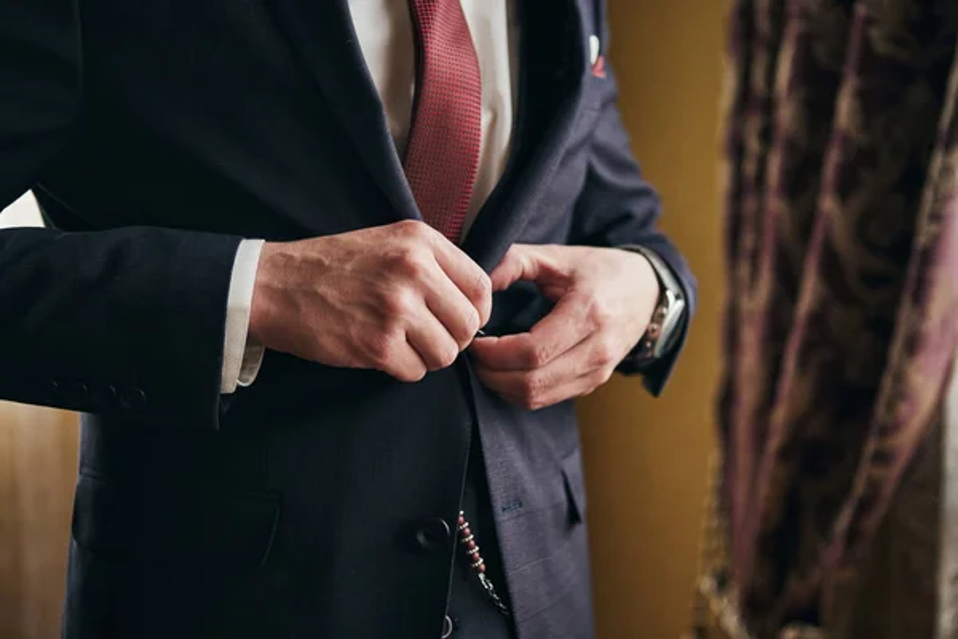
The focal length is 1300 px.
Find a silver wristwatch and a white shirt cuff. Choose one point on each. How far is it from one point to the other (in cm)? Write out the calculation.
Silver wristwatch: pixel (661, 313), depth ≈ 90.0 cm
White shirt cuff: pixel (238, 321), depth ≈ 71.3 cm
Gap across the image ≈ 25.9 cm
Depth gap = 90.0 − 71.3 = 18.7 cm
Straight-line distance = √(gap across the image² + depth gap²) = √(25.9² + 18.7²) = 31.9 cm
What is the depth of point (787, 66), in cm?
116.0
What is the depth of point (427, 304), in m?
0.715
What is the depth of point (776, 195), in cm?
118.8
